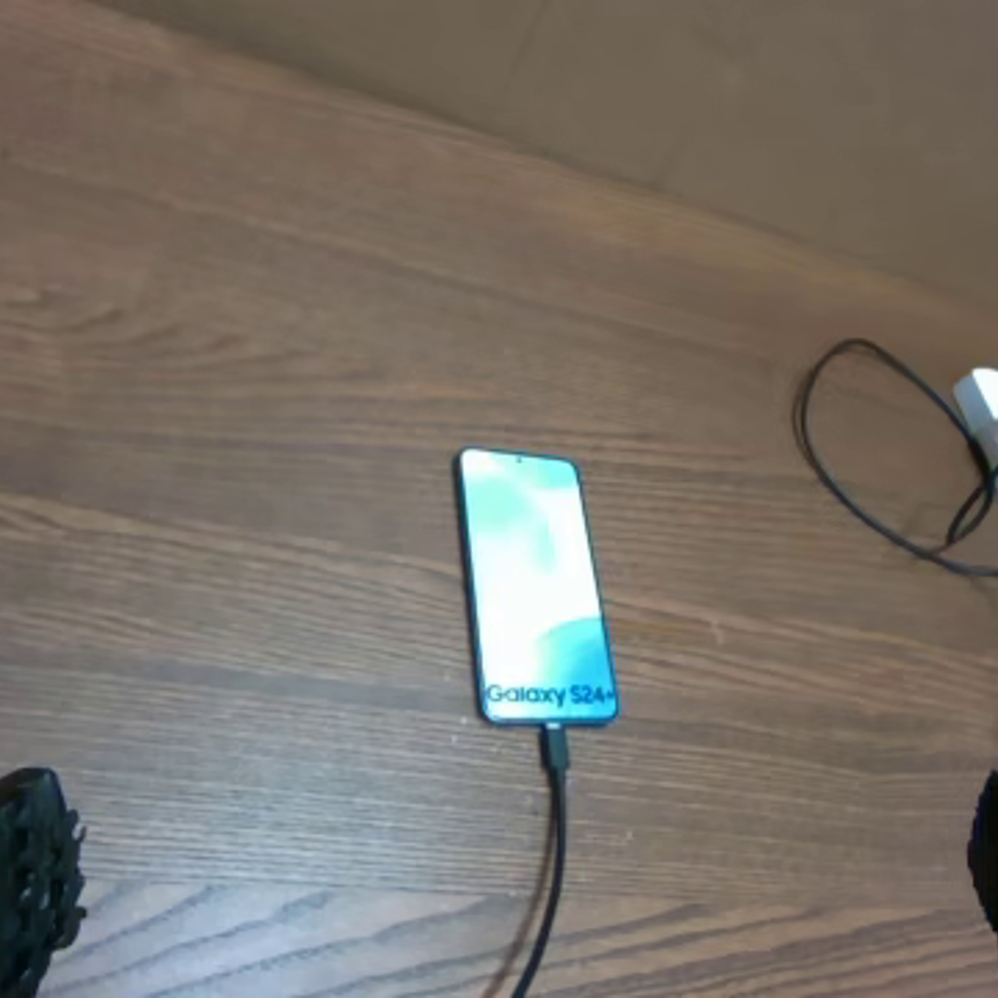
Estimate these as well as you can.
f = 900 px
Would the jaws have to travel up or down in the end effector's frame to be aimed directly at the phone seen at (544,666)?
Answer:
down
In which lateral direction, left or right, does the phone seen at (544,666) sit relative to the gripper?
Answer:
right
